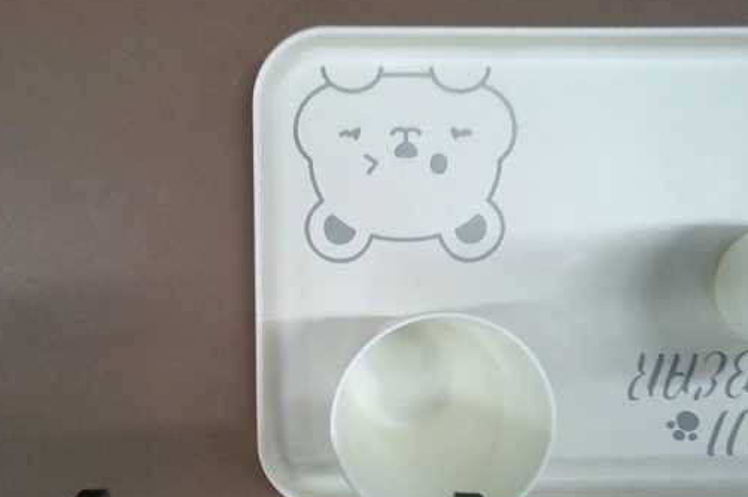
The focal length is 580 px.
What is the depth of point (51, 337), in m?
0.28
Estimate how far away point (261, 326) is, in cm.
26.8
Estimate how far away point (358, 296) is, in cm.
27.5
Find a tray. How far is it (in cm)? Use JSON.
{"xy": [553, 183], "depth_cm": 27.2}
